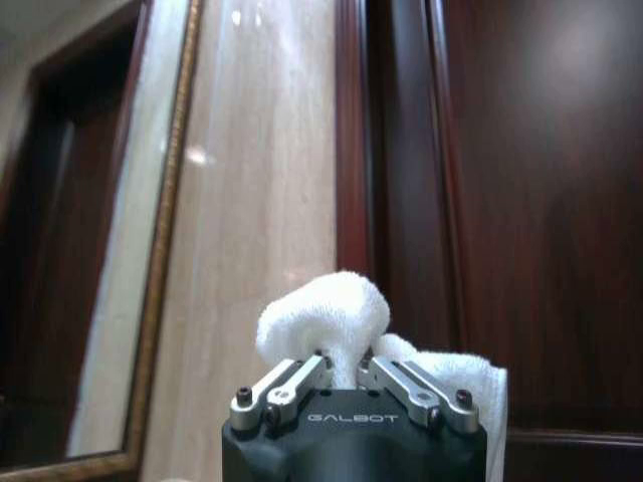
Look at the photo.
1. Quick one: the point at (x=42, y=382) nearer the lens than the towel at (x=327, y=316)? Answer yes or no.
no
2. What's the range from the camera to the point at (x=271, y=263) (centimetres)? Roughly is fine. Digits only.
73
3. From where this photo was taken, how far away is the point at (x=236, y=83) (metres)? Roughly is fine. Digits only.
0.92
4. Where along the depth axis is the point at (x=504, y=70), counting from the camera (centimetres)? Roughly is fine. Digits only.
70
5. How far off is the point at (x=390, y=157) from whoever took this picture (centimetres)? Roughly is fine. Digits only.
77
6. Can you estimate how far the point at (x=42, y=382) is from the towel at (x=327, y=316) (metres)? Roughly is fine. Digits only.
1.40
